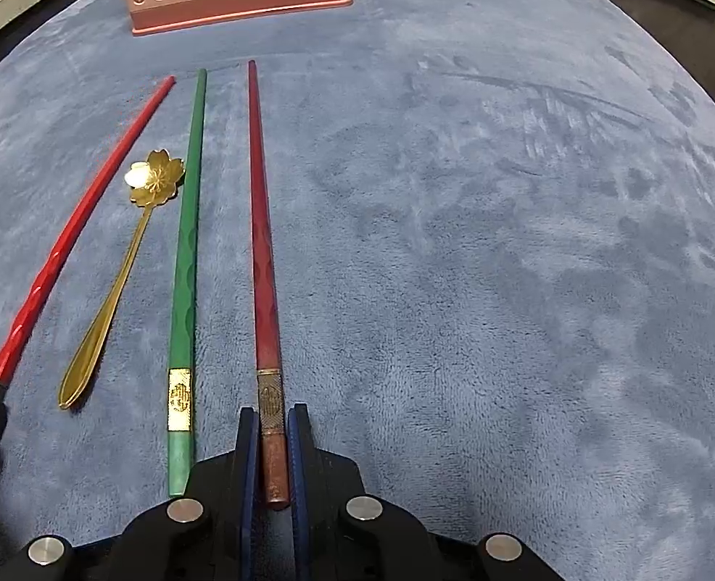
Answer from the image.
sensor-to-gold flower spoon at (127,275) distance = 154 mm.
sensor-to-dark red chopstick at (262,230) distance = 164 mm.
sensor-to-green chopstick at (186,259) distance = 154 mm.
sensor-to-surface at (450,154) distance = 190 mm.
